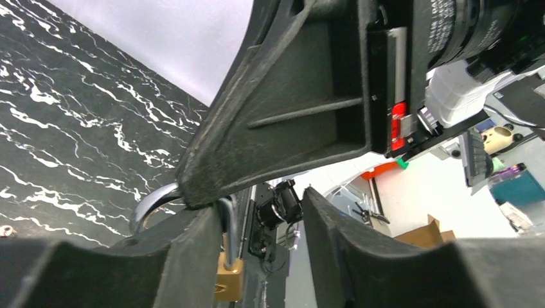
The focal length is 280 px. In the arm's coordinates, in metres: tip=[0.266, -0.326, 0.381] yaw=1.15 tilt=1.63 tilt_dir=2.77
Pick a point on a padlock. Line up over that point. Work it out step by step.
Padlock: pixel (228, 277)
Where the gripper would land: (263, 189)
Offset right in the image ≈ 0.002 m
Offset up in the image ≈ -0.038 m
Image right, in the arm's axes = (cos(yaw), sin(yaw)) = (cos(1.15), sin(1.15)) = (0.408, 0.913)
Image up, in the arm's axes = (-sin(yaw), cos(yaw)) = (-0.913, 0.408)
Move = offset right · image right + offset up · image up = 0.002 · (0.408, 0.913) + (-0.038) · (-0.913, 0.408) = (0.036, -0.014) m
New position = tip + move = (0.266, -0.326) + (0.036, -0.014) = (0.302, -0.340) m
Length of the move = √(0.036² + (-0.014)²) = 0.039 m
Lined up before moving (within 0.02 m)? 0.039 ≥ 0.02, so no
